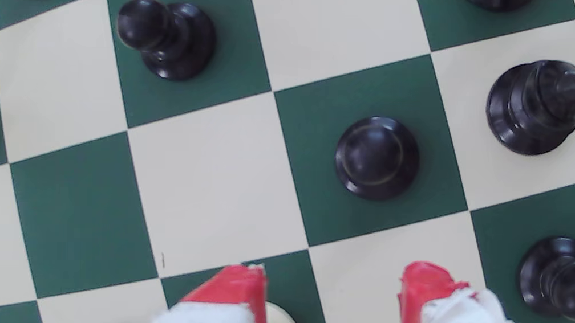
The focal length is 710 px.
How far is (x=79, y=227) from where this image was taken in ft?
0.560

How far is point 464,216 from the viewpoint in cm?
15.5

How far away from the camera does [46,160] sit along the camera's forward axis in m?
0.173

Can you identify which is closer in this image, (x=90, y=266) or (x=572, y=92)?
(x=572, y=92)

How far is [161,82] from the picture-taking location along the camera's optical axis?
16.8cm

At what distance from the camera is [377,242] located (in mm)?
158

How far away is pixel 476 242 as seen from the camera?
154mm

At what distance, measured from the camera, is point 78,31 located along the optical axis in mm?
172

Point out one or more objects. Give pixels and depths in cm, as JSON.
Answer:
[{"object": "black pawn", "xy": [377, 156], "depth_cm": 13.1}]

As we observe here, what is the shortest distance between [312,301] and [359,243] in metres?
0.017

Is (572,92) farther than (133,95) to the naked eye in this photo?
No

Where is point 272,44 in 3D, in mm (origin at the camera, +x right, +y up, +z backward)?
(-4, 27, -163)

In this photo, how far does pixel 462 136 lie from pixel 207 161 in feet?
0.193

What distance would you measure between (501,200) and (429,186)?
0.017 metres

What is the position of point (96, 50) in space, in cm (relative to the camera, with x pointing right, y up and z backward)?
(-4.9, 2.8, -17.1)

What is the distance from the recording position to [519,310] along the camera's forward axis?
0.152 m

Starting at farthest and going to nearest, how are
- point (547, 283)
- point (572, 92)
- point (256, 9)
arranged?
point (256, 9), point (547, 283), point (572, 92)

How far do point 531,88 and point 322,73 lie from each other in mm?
53
